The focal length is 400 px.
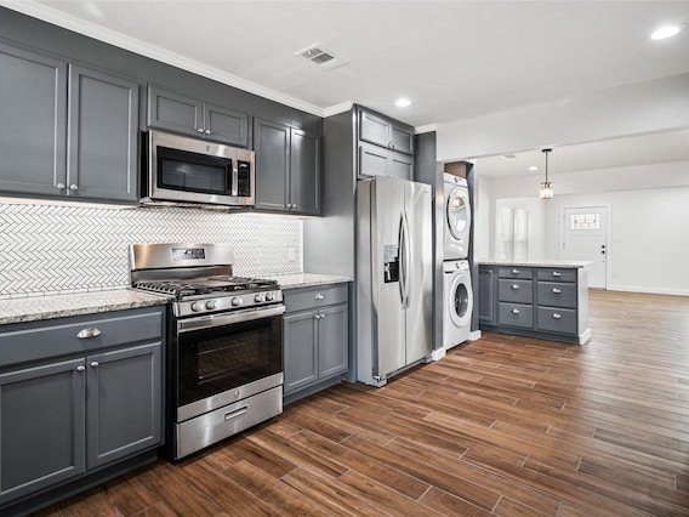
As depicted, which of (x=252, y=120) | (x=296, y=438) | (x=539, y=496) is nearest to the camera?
(x=539, y=496)

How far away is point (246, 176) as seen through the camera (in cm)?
295

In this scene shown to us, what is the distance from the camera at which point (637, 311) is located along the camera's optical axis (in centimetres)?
693

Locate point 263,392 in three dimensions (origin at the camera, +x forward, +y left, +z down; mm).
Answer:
(2710, 547, 907)

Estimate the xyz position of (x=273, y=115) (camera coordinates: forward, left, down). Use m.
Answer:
(3.23, 0.57, -1.15)

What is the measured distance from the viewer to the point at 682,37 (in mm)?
2408

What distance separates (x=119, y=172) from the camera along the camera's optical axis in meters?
2.34

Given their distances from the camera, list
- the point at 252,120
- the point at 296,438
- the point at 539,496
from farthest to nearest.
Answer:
1. the point at 252,120
2. the point at 296,438
3. the point at 539,496

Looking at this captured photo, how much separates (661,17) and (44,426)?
3.74 metres

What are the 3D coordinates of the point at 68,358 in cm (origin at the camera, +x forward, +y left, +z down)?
(186, 129, 47)

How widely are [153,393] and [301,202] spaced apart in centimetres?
190

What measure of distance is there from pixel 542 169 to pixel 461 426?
594 centimetres

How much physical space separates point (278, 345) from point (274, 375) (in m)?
0.21

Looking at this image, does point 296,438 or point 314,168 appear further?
point 314,168

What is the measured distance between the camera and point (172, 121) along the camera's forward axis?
8.46 feet

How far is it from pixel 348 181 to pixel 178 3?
1.81 meters

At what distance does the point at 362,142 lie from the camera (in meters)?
3.54

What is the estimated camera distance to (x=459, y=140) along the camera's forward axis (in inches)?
161

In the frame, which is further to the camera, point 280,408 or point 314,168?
point 314,168

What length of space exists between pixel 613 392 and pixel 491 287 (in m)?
2.20

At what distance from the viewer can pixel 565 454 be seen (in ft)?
7.73

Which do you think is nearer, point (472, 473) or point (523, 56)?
point (472, 473)

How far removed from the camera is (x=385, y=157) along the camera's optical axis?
3838 mm
